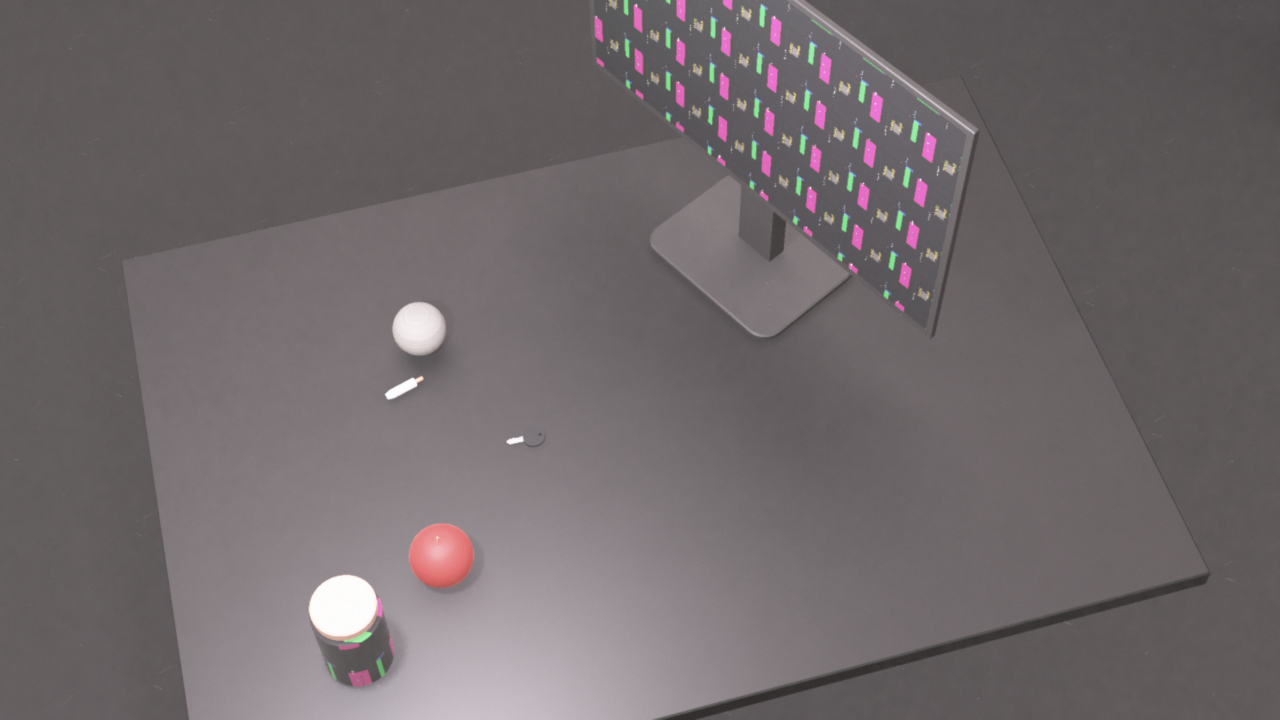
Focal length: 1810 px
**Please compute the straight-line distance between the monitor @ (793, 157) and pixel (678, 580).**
0.49 m

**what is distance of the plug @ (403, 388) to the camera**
2.16 m

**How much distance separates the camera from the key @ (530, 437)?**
2.12 m

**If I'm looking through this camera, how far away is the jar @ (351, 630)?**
1.85 m

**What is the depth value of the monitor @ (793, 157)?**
2.03 m

